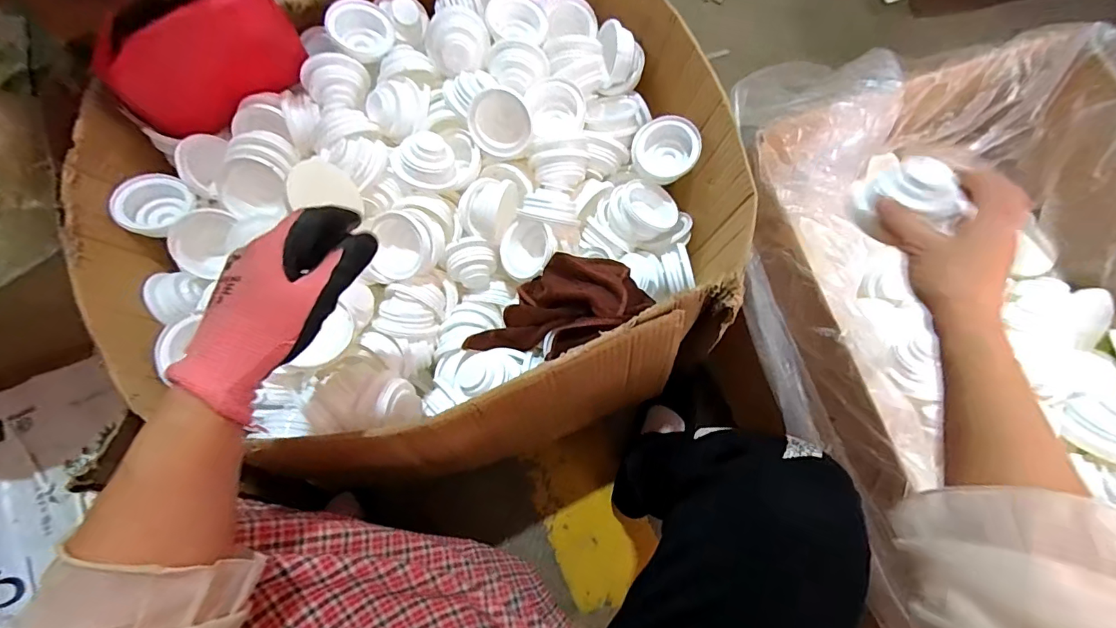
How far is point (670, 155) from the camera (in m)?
0.564
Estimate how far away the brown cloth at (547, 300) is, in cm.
51.2
